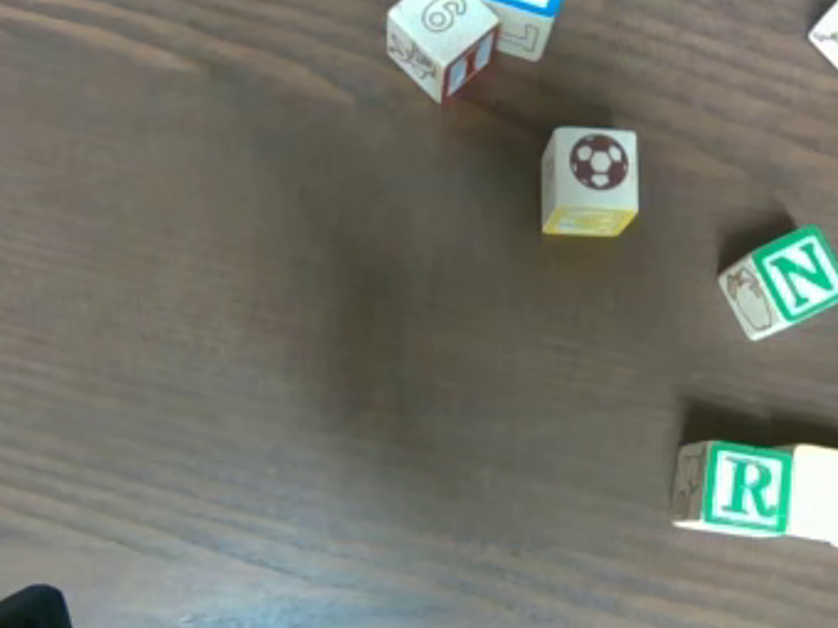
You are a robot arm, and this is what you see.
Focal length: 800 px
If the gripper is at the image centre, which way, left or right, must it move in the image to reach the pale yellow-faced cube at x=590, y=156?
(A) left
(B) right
B
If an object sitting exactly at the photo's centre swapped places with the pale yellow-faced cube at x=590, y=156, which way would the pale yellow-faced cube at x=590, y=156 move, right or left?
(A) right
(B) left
B
